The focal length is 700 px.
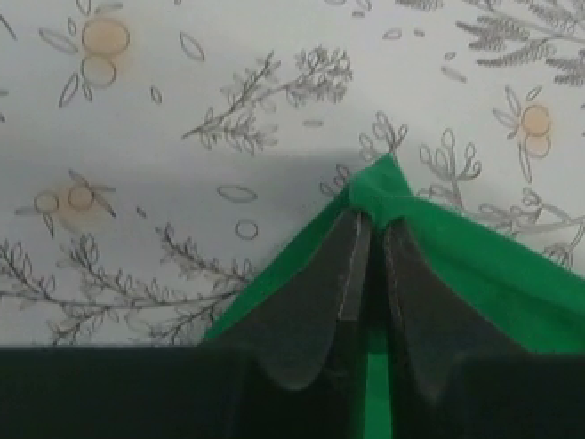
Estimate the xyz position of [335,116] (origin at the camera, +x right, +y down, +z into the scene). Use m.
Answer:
(0.014, -0.032, 0.216)

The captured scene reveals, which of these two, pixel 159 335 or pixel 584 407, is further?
pixel 159 335

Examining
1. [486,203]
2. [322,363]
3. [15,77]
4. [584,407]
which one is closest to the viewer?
[584,407]

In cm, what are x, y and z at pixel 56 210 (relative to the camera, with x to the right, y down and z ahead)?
(-6.6, -0.3, 20.6)

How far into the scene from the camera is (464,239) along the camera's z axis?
21.9 centimetres

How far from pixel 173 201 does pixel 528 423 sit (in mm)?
185

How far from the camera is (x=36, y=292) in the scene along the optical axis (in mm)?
206

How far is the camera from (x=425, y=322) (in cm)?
8.8

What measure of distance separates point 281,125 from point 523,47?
86 millimetres

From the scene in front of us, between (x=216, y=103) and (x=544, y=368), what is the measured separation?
0.608 ft

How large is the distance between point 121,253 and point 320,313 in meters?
0.127

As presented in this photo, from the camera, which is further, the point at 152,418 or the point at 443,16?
the point at 443,16

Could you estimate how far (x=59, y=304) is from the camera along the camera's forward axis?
20.7 centimetres

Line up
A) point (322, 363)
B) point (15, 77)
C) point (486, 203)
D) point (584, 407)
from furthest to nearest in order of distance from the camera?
point (486, 203) > point (15, 77) > point (322, 363) > point (584, 407)

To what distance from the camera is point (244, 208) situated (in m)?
0.213

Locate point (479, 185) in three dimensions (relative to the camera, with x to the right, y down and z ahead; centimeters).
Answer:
(6.1, -1.1, 22.4)

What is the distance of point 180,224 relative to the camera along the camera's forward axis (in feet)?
0.691

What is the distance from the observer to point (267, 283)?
21.4 centimetres

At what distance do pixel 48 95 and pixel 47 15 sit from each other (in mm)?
23

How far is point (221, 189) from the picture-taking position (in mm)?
212

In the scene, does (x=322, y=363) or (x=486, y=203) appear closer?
(x=322, y=363)

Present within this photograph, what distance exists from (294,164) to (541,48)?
0.307ft

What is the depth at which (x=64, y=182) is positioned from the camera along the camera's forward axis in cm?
20.5
